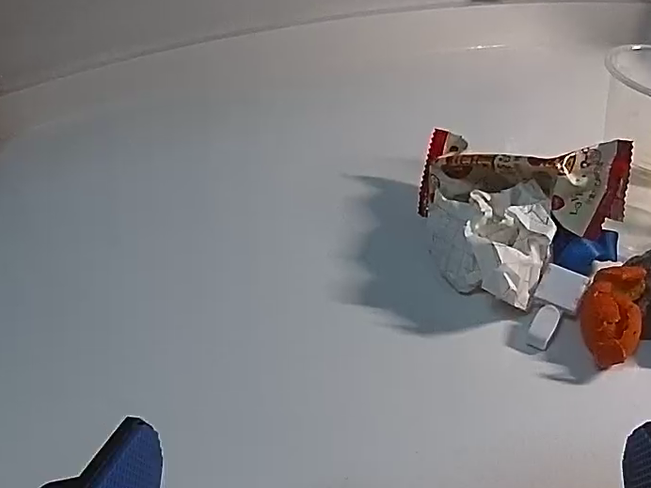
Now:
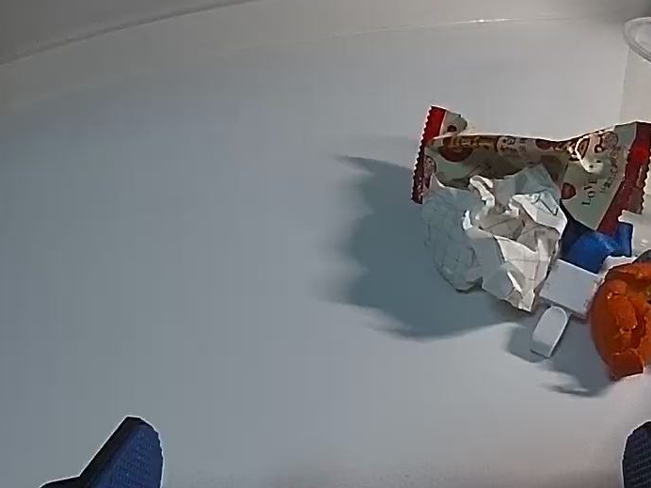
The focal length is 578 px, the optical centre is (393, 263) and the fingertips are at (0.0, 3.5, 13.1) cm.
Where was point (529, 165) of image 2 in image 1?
[523, 180]
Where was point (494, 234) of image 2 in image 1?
[492, 241]
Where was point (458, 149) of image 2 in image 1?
[460, 167]
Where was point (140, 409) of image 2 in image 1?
[142, 411]
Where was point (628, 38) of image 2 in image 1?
[609, 65]
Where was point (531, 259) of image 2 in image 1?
[525, 262]
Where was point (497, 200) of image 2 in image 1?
[494, 211]
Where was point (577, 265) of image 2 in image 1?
[567, 268]
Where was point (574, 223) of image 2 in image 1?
[563, 231]
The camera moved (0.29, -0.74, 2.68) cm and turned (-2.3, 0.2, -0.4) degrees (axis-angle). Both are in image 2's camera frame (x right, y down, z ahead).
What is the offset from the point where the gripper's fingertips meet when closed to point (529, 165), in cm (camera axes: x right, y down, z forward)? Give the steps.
In image 1: (523, 180)
Lens distortion: small
With the camera's turn undone = (523, 180) rotated by (2.3, -0.2, 0.4) degrees = (522, 157)
Disparity in y = 157 - 165 = -8 px, too small to triangulate
Depth by eye ≈ 22.0 cm
Right of the camera ≈ 5.4 cm
Down from the camera ≈ -3.9 cm
From the fingertips = (right, down, depth) - fingertips = (5.4, -3.9, 22.0) - (0.0, 3.5, 13.1) = (5.4, -7.4, 8.9) cm
Between the fingers? no
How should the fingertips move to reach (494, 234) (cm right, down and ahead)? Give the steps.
In image 1: (492, 241)
Lens distortion: small
With the camera's turn undone = (492, 241) rotated by (2.3, -0.2, 0.4) degrees = (490, 218)
Disparity in y = 218 - 234 = -16 px
Pixels from centre = 218 - 263 = -45 px
Depth = (focal length · move down - pixels from centre · move ahead) / disparity = (578 · (-0.74) - (-45) · 2.68) / (-16) = (-427.72 - (-120.6)) / (-16) = -307.12 / (-16) = 19.2 cm
Right of the camera = (x - centre x) · depth / focal length = (494 - 393) · 19.2 / 578 = 3.4 cm
Down from the camera = (y - centre y) · depth / focal length = (234 - 263) · 19.2 / 578 = -1.0 cm
From the fingertips = (right, down, depth) - fingertips = (3.4, -1.0, 19.2) - (0.0, 3.5, 13.1) = (3.4, -4.5, 6.1) cm
Between the fingers? no
